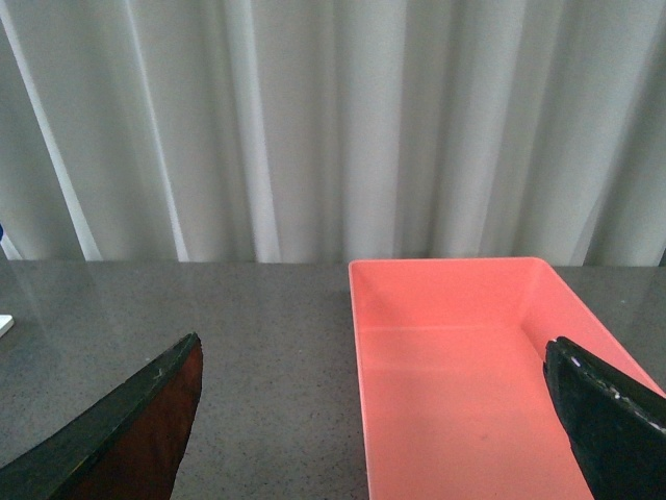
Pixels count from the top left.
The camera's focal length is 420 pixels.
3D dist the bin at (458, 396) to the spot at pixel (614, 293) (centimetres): 35
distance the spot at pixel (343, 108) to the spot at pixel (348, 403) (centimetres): 41
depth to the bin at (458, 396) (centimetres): 46
